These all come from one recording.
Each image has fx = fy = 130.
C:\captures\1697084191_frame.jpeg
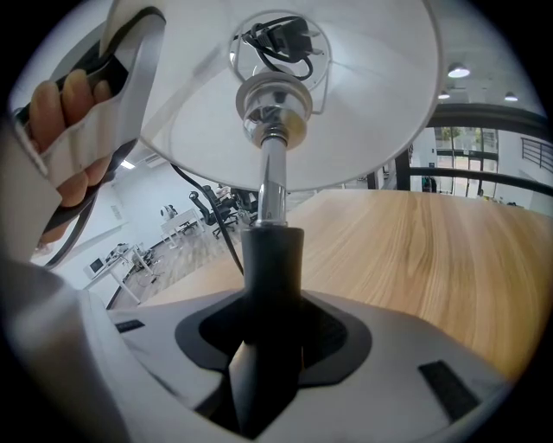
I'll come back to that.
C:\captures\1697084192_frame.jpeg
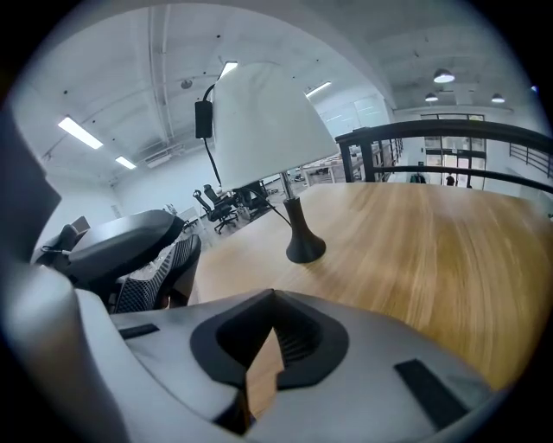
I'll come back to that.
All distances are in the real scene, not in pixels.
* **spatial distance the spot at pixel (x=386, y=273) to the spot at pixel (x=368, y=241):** 90 millimeters
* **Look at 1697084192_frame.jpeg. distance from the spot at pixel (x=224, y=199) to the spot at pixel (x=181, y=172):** 2469 millimeters
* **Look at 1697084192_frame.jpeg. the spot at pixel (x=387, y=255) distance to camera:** 201 millimeters
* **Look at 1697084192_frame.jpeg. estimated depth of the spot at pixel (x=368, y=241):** 250 millimeters
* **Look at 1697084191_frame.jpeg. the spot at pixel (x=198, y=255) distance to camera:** 2160 millimeters
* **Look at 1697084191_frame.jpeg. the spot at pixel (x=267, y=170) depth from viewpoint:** 96 millimeters
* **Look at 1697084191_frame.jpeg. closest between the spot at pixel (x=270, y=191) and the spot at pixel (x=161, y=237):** the spot at pixel (x=270, y=191)
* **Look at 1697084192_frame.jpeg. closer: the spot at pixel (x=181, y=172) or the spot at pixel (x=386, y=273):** the spot at pixel (x=386, y=273)
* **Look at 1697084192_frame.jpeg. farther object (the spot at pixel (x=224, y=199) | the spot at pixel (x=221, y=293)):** the spot at pixel (x=224, y=199)
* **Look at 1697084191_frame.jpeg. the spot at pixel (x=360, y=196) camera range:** 390 millimeters
